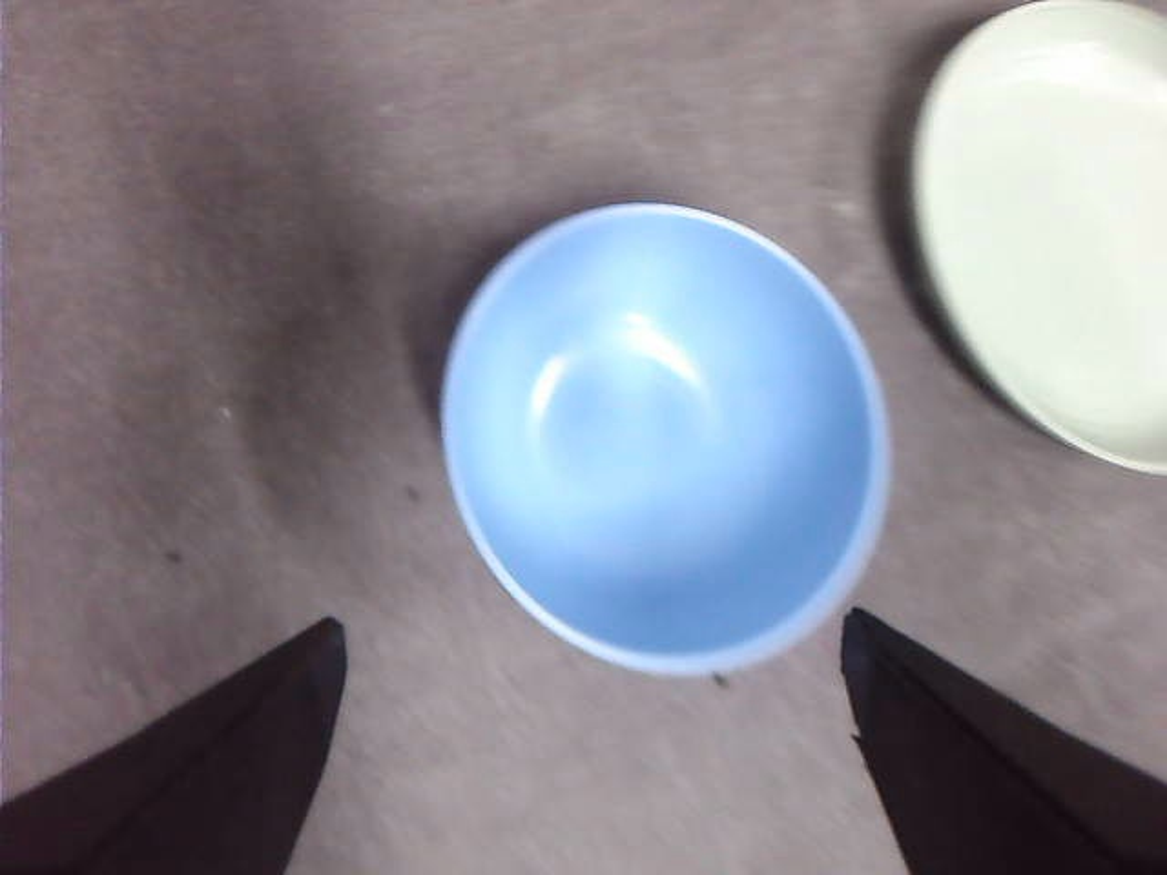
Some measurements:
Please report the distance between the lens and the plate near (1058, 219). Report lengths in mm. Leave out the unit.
353
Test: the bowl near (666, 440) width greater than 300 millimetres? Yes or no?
no
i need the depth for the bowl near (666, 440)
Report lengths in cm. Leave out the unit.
29.4
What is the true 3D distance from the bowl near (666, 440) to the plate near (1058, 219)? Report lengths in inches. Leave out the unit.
8.0
